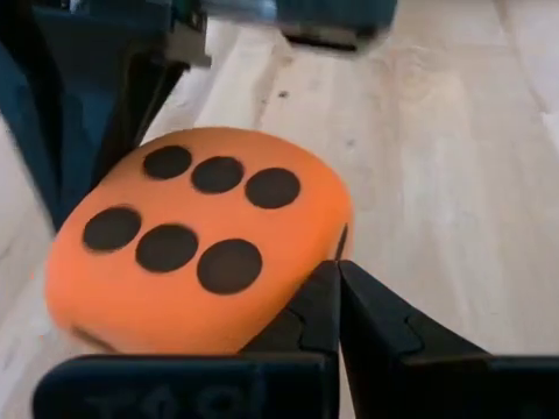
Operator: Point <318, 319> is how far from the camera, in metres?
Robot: approx. 0.07 metres
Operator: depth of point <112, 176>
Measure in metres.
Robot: approx. 0.11 metres
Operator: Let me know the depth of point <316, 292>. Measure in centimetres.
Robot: approx. 8 centimetres
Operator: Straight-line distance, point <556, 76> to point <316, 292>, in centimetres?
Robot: approx. 27 centimetres
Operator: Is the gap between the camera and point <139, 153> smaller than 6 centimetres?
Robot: no
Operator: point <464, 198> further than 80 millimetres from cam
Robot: yes
